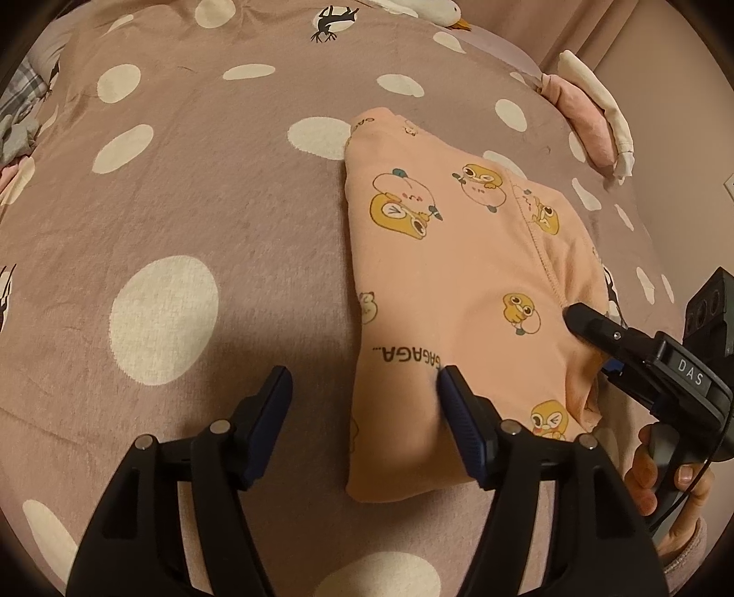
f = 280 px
Operator: Distance from the spot at (184, 201) to the spot at (477, 532) (inches)? Leave out the unit.
Robot: 9.2
Operator: Which object has the greater depth, the spot at (477, 532) or the spot at (184, 201)?
Robot: spot at (184, 201)
Operator: Are the camera and the spot at (446, 263) separated by more than 7 inches? Answer yes or no.
Robot: No
